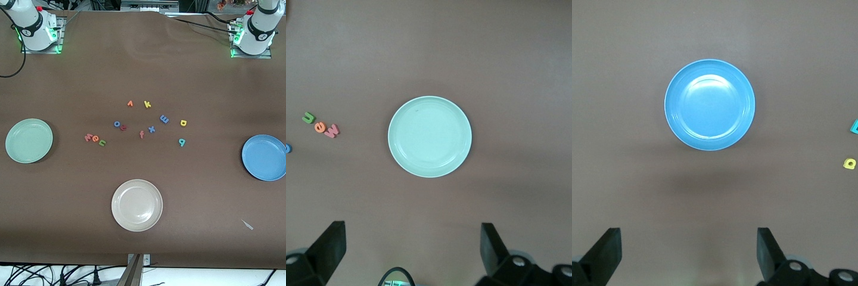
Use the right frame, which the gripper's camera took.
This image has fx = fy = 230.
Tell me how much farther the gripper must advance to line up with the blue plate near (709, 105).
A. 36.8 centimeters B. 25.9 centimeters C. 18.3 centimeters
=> A
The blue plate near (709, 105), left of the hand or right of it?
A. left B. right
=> B
